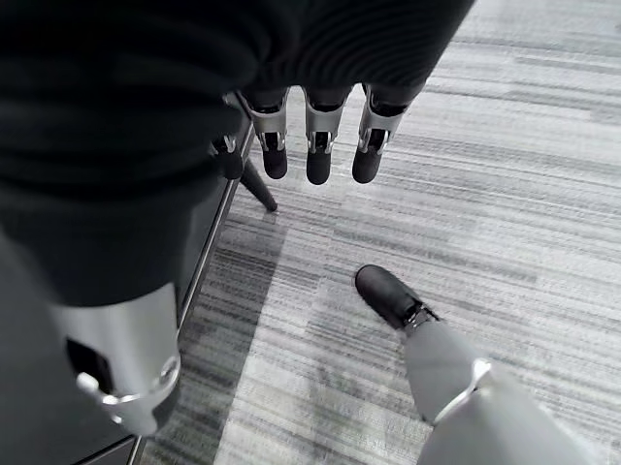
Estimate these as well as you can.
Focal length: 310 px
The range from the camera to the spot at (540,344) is 481 millimetres.
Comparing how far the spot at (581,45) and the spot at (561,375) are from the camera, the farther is the spot at (581,45).
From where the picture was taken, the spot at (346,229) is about 579 millimetres away.
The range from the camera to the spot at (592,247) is 501 millimetres.
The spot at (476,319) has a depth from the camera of 505 millimetres.
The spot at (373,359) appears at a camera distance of 518 millimetres.
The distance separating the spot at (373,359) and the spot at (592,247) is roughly 406 millimetres.
